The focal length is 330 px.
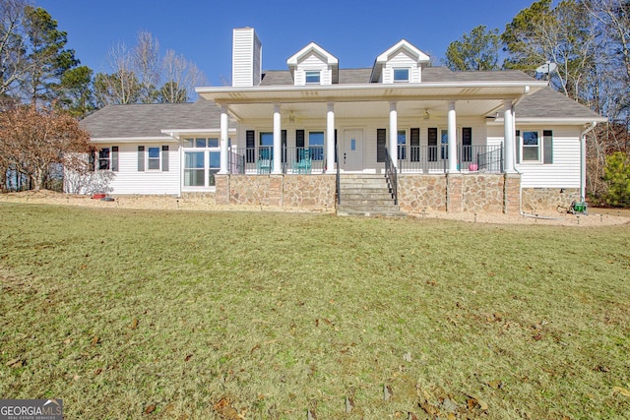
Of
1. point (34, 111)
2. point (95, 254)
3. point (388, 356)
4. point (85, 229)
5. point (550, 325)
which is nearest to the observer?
point (388, 356)

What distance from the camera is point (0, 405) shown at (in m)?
2.10

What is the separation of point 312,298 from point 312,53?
1326 centimetres

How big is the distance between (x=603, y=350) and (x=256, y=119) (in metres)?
14.4

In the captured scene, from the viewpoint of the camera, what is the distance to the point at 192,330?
2904mm

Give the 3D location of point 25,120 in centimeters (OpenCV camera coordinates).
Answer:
(-1193, -369, 1362)

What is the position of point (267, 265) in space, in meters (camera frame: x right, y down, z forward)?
(-0.64, 0.74, 4.46)

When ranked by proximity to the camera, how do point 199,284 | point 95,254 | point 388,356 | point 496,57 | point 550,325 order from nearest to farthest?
point 388,356, point 550,325, point 199,284, point 95,254, point 496,57

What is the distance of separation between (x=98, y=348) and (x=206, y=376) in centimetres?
94

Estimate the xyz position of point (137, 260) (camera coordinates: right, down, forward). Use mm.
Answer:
(-2373, 671, 4422)

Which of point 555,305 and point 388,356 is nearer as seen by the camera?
point 388,356

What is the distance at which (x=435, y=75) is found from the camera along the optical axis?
52.3 feet

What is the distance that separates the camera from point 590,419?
81.4 inches

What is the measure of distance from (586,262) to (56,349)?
6708mm

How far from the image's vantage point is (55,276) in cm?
372

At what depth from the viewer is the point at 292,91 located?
38.6ft

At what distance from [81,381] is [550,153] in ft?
57.6

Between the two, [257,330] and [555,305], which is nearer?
[257,330]

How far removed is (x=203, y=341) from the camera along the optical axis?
2.75 metres

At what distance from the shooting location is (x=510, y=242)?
610 cm

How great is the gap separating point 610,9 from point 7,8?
137ft

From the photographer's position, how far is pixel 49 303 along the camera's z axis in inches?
124

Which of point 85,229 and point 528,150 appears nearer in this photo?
point 85,229
